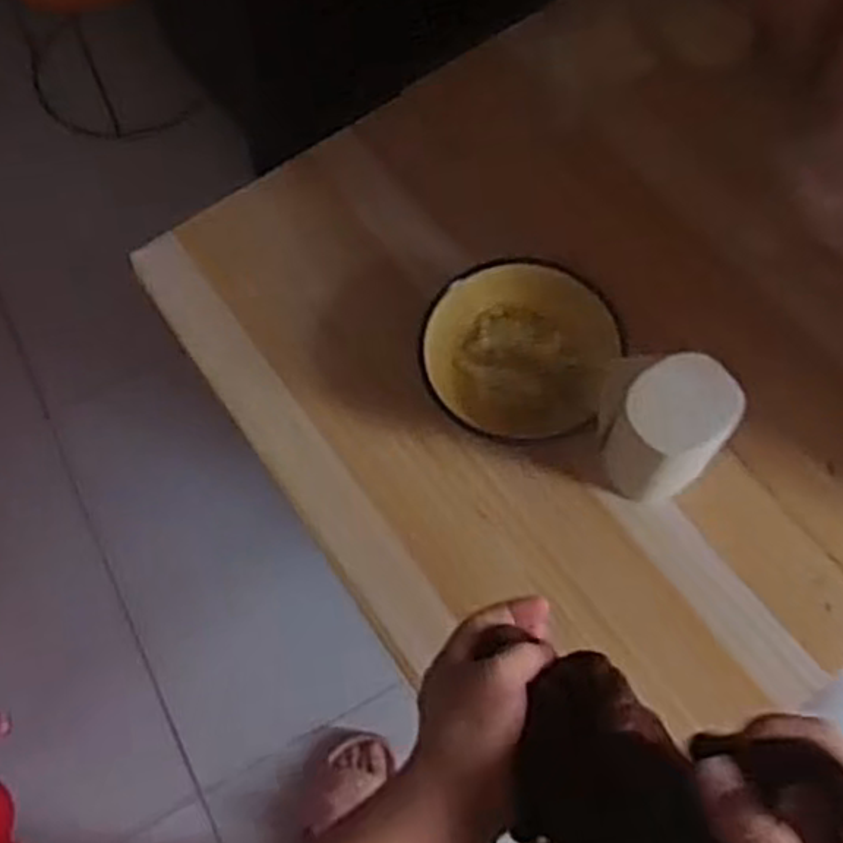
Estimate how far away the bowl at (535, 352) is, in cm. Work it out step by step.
Edges: (417, 352), (626, 352)
True span: about 18.9 cm
Span in the image = 626 - 417 = 209 px
Focal length: about 980 px
Distance = focal length * true span / span in the image = 980 * 18.9 / 209 = 88.6 cm
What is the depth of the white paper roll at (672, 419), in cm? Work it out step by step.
Edges: (668, 354), (668, 501)
True span: about 12.2 cm
Span in the image = 501 - 354 = 147 px
Distance = focal length * true span / span in the image = 980 * 12.2 / 147 = 81.3 cm
